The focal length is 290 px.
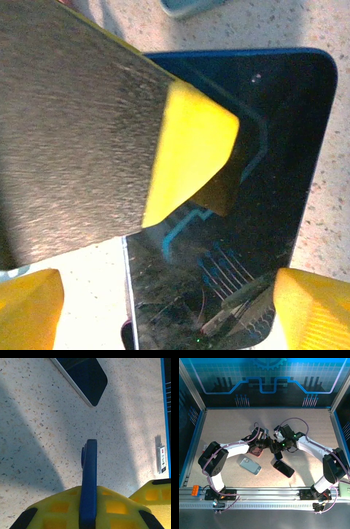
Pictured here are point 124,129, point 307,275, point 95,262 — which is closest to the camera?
point 124,129

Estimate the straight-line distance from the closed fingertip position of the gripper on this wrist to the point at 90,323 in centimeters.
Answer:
15.4

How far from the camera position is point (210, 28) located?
0.177 metres

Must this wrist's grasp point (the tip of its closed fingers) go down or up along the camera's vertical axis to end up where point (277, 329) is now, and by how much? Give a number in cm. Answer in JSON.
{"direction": "down", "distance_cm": 5.7}

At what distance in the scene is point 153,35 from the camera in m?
0.188

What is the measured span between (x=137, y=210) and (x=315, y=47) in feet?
0.499

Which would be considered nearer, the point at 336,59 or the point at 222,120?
the point at 222,120

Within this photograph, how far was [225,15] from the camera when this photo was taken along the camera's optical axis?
0.174m

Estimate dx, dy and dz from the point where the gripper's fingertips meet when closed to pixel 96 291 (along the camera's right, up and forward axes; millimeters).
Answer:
(-56, -51, 115)

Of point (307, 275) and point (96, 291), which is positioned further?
point (96, 291)

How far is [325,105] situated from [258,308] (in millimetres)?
75

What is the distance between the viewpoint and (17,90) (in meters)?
0.042

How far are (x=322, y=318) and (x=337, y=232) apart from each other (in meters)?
0.107

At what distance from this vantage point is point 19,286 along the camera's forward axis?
0.251 feet

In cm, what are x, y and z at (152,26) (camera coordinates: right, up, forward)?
(-1.5, 9.8, 18.8)

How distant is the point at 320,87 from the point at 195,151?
52mm

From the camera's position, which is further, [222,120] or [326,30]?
[326,30]

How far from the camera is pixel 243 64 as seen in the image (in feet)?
0.262

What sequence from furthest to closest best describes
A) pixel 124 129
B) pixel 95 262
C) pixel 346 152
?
pixel 95 262, pixel 346 152, pixel 124 129

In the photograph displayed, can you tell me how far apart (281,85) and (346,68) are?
9.7 cm

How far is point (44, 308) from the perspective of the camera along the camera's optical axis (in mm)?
80

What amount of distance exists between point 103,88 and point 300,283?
72 mm

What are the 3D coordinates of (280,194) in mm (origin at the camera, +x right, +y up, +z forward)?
(32, -6, 88)

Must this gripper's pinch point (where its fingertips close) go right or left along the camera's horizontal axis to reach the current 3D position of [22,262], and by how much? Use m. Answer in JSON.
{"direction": "left", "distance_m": 0.029}

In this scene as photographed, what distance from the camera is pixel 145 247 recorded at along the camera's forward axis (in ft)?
0.292

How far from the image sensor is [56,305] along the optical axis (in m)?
0.088

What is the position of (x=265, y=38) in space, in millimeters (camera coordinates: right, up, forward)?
(52, 79, 167)
